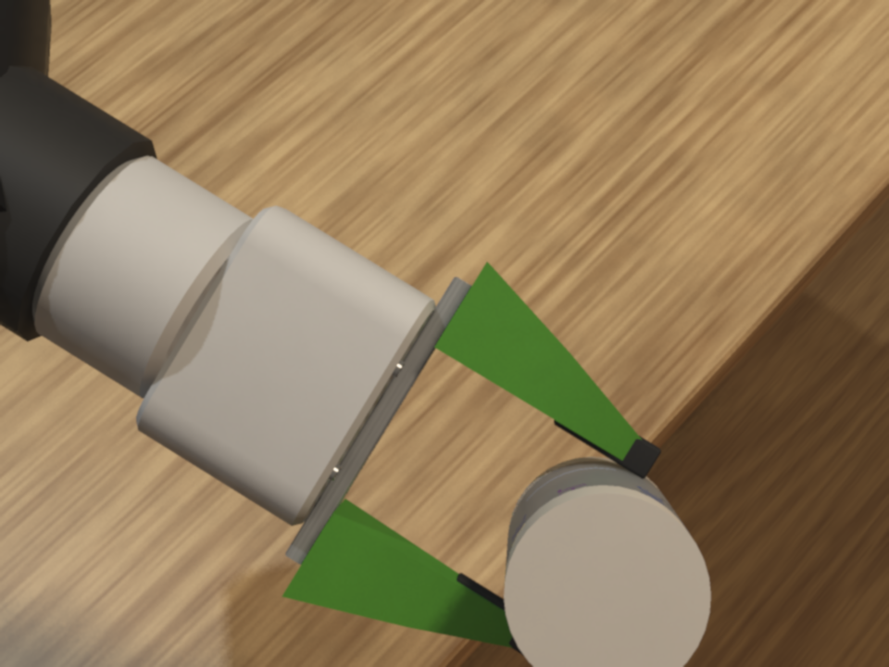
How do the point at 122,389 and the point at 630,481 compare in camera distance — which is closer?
the point at 630,481

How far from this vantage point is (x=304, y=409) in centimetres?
39.9

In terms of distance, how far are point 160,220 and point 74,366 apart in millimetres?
356

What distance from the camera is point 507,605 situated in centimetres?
36.1

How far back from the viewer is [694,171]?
0.787 metres

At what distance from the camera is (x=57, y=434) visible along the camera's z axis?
0.713m

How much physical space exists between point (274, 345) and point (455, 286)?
0.054 m

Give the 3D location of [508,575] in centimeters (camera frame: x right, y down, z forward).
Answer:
(1.6, 6.0, 36.1)

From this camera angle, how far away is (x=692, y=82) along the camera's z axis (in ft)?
2.685

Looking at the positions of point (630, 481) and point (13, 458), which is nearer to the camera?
point (630, 481)

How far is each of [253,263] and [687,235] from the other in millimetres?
411

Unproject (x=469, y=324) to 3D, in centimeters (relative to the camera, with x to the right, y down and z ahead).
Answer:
(0.7, -0.2, 40.5)

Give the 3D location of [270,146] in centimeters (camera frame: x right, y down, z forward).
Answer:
(-9.6, -10.3, 80.0)

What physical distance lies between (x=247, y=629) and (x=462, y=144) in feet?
0.963

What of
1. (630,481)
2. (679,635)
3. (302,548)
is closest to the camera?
(679,635)

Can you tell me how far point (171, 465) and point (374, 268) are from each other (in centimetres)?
32.8

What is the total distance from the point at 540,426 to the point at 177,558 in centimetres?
18.5

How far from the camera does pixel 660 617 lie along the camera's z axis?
35.9 cm

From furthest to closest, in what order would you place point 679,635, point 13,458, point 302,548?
point 13,458
point 302,548
point 679,635

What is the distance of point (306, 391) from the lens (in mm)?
399

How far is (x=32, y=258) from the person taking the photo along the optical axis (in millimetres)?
391

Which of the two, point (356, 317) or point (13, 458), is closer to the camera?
point (356, 317)

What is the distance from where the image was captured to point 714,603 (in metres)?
1.323
